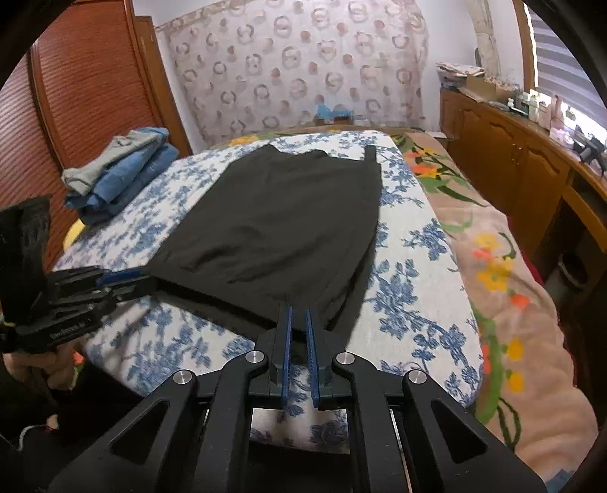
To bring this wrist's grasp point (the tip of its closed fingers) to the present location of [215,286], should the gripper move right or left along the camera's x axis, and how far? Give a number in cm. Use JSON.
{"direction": "left", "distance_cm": 6.4}

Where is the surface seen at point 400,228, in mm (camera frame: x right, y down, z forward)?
(97, -21, 203)

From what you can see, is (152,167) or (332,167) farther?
(152,167)

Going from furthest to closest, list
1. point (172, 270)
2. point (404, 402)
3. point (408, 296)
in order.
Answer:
point (172, 270) → point (408, 296) → point (404, 402)

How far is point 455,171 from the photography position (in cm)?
76.7

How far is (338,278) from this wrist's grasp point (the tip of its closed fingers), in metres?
0.047

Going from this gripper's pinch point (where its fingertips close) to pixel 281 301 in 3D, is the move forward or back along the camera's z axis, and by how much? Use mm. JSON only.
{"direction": "forward", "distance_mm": 25}

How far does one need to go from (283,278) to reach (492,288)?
1.633 ft

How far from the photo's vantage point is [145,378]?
135 millimetres

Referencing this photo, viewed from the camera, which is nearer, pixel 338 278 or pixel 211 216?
pixel 338 278

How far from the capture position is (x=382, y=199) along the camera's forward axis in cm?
23.9

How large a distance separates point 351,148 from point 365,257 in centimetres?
24.6

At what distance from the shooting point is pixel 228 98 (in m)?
1.776

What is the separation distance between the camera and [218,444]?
1.58 inches

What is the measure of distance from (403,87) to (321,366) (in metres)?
2.179

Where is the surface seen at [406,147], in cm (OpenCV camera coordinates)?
(53.6, -51.3, 97.7)

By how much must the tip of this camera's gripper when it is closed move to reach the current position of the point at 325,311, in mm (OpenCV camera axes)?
(16, 1, 14)

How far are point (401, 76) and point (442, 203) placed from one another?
1580 millimetres

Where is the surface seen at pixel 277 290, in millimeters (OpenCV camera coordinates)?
(-14, 27, 162)

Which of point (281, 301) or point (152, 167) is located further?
point (152, 167)

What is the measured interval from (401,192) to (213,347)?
9.61 inches

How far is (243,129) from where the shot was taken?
200.6 cm

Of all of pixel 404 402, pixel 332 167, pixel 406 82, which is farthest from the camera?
pixel 406 82

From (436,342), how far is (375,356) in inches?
1.71

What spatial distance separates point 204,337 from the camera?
160 millimetres

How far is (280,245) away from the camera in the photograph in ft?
0.632

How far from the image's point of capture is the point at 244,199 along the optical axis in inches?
10.07
